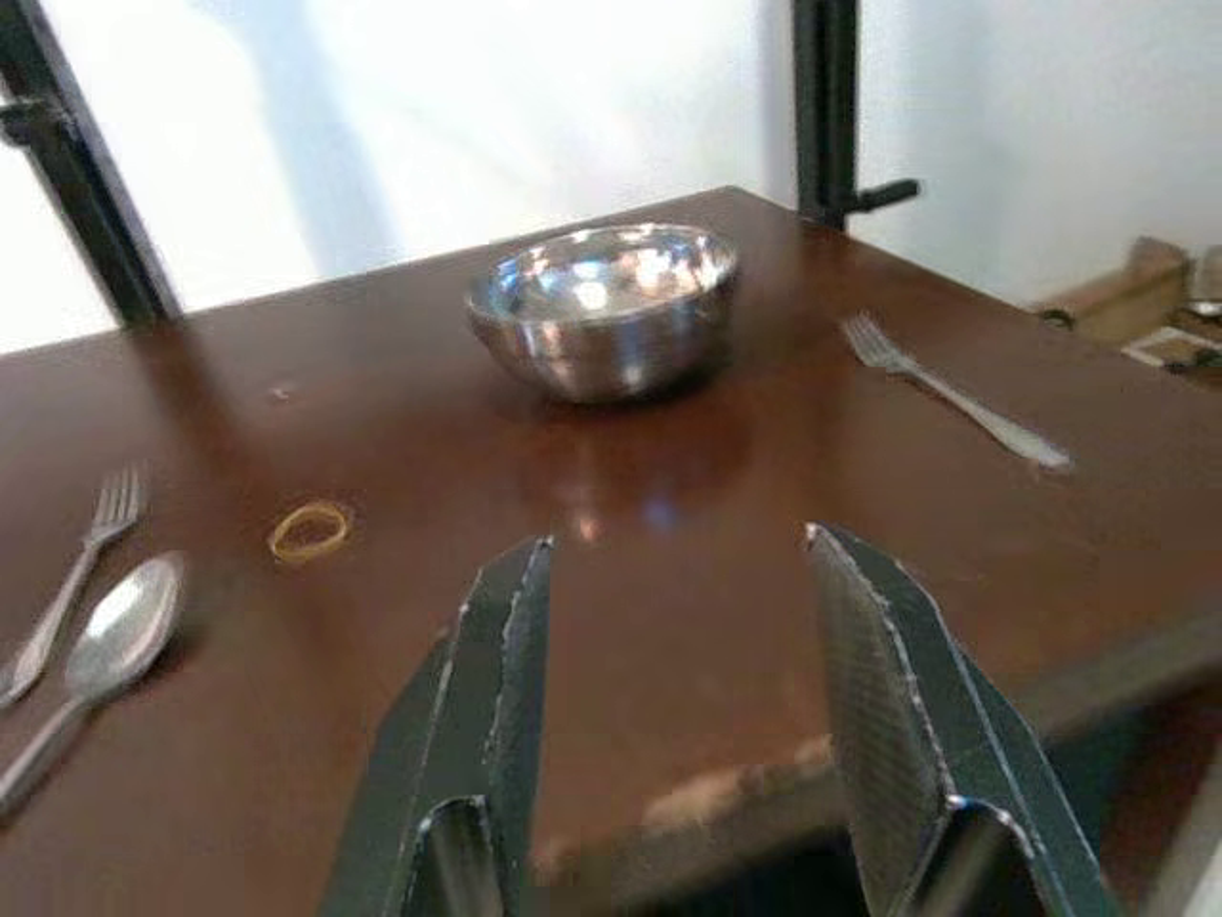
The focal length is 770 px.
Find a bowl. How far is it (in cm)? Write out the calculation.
Pixel: (613, 335)
Endpoints: (474, 330), (730, 300)
Size in pixels = √((730 − 474)² + (330 − 300)²) = 258 px
True size ≈ 13.4 cm
Depth = focal length × true size / size in pixels = 770 × 13.4 / 258 = 40.0 cm
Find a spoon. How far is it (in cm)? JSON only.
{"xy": [128, 629], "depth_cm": 30.2}
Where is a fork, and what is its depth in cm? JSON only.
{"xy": [871, 344], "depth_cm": 44.5}
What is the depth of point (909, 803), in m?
0.07
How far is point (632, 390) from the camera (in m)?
0.40
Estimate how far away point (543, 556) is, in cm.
10.1
